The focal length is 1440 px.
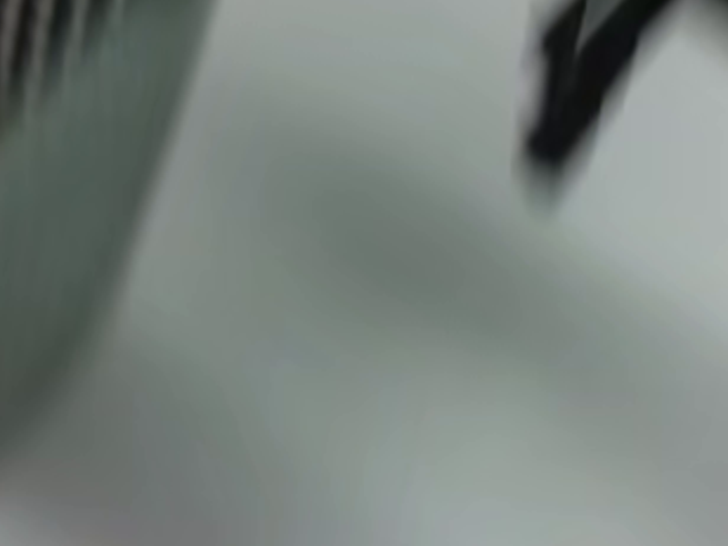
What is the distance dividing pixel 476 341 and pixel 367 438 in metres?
0.050

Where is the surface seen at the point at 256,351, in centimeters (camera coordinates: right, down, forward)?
(-2.9, 2.1, 38.2)

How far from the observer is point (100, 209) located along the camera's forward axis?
30.8 cm

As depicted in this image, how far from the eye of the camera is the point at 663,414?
40.9 cm

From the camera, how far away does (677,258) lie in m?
0.450

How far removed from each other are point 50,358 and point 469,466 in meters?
0.115

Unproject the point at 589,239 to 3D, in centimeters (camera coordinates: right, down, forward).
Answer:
(6.8, -1.0, 44.4)

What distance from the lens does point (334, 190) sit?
1.400ft

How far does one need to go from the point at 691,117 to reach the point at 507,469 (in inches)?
6.63

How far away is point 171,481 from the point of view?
1.152 ft

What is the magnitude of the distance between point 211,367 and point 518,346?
9.1 centimetres

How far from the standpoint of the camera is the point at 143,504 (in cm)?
34.5

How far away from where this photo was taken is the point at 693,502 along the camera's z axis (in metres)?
0.394

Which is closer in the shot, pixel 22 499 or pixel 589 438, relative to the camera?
pixel 22 499

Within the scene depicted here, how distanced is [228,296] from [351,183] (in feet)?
0.202

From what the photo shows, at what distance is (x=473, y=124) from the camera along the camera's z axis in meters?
0.462

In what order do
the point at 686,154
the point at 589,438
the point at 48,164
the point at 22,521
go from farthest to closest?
1. the point at 686,154
2. the point at 589,438
3. the point at 22,521
4. the point at 48,164

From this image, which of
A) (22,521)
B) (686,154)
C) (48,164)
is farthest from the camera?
(686,154)

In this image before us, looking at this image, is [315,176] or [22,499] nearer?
[22,499]

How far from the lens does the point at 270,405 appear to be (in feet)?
1.224

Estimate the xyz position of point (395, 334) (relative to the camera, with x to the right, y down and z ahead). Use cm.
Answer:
(0.9, 1.7, 39.9)

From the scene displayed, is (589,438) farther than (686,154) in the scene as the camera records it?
No
